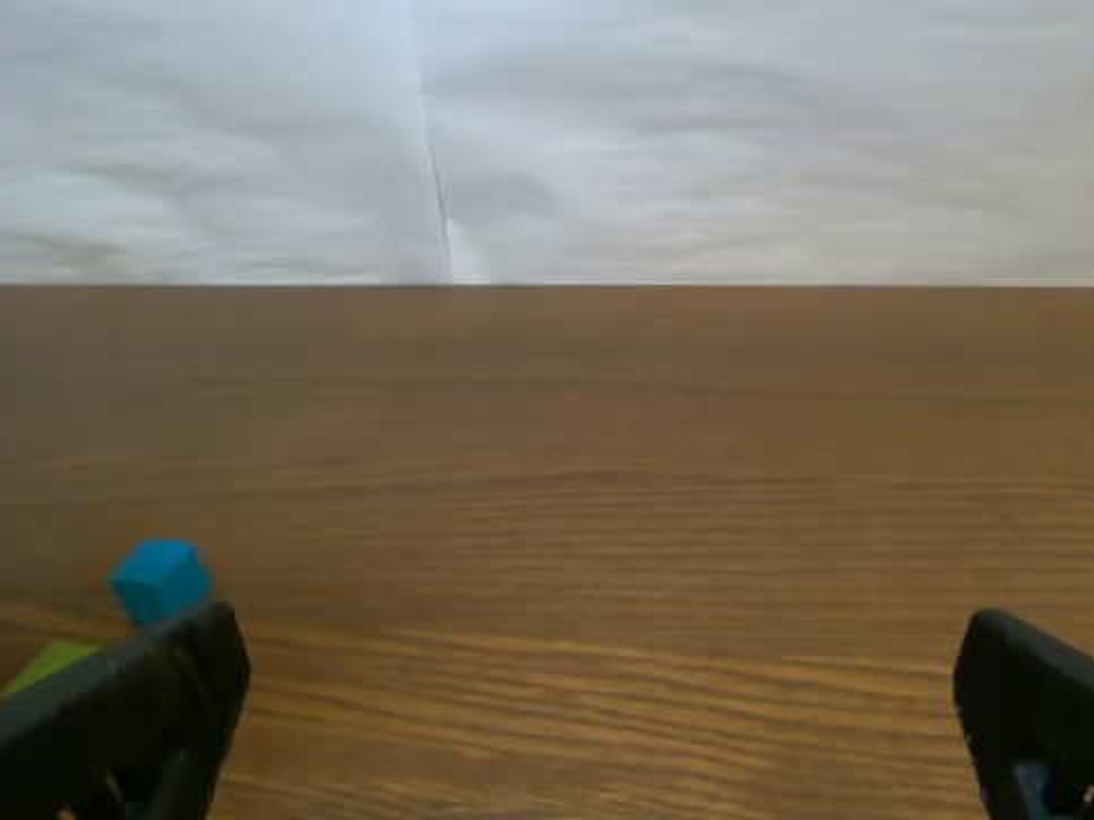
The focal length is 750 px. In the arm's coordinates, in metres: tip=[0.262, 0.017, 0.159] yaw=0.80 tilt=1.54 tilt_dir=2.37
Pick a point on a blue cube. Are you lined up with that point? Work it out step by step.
Blue cube: at (160, 581)
Going straight down, the gripper lands: below the picture
Gap right in the picture ≈ -0.207 m
Gap up in the picture ≈ 0.176 m
Picture right, in the arm's axes = (cos(yaw), sin(yaw)) = (cos(0.80), sin(0.80)) = (0.697, 0.717)
Picture up, in the arm's axes = (-sin(yaw), cos(yaw)) = (-0.717, 0.697)
Move = gap right * picture right + gap up * picture up = -0.207 * (0.697, 0.717) + 0.176 * (-0.717, 0.697) = (-0.270, -0.026) m
Target = tip + move = (0.262, 0.017) + (-0.270, -0.026) = (-0.008, -0.009) m
Length of the move = sqrt((-0.270)^2 + (-0.026)^2) = 0.271 m
Lined up (within 0.02 m)? 0.271 >= 0.02, so no
